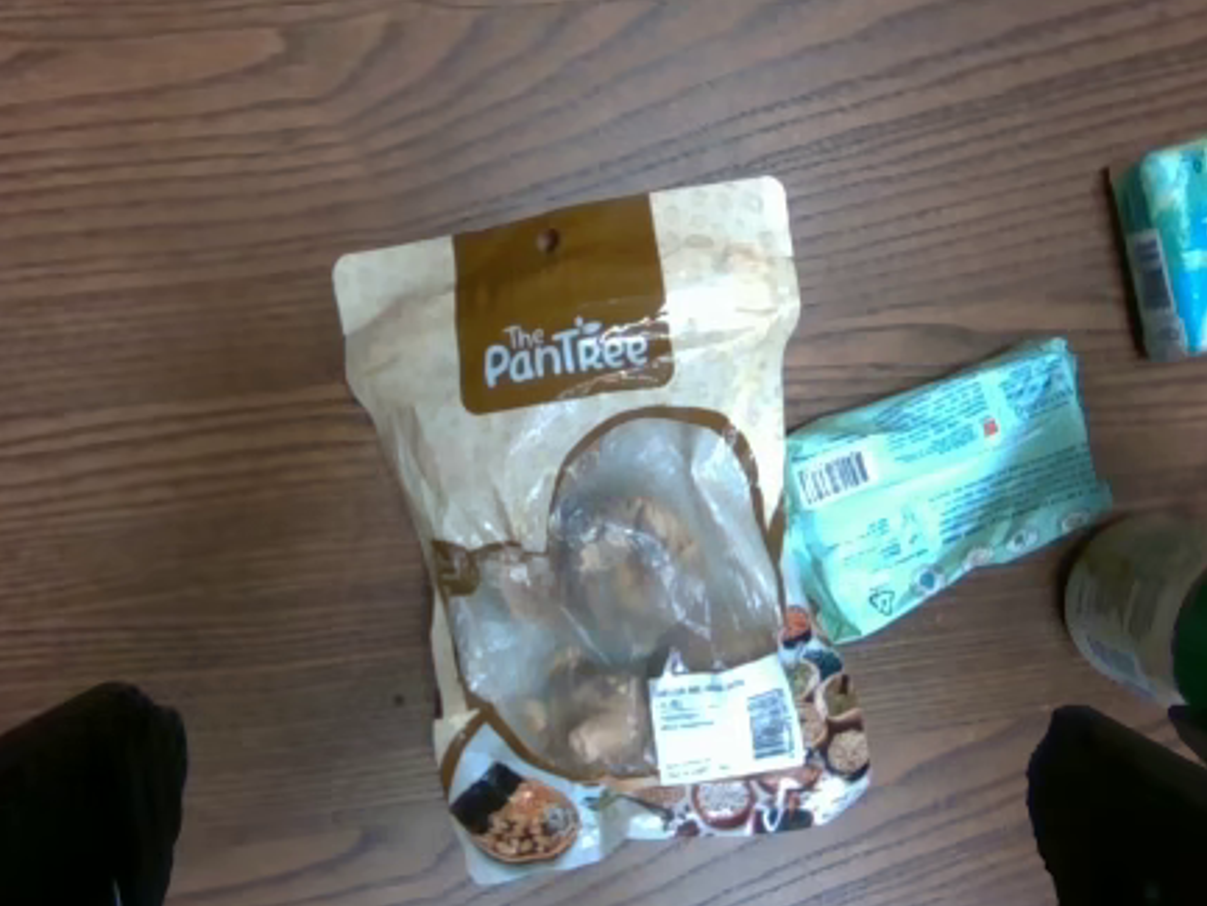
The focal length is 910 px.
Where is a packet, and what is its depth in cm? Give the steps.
Location: (564, 338)
Endpoints: (553, 213), (665, 836)
Apparent span = sqrt((665 - 553)**2 + (836 - 213)**2) = 633 px
Real span ~ 21.4 cm
Depth = focal length * real span / apparent span = 910 * 21.4 / 633 = 30.8 cm
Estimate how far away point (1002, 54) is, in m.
0.34
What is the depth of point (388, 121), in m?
0.31
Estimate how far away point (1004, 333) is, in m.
0.34
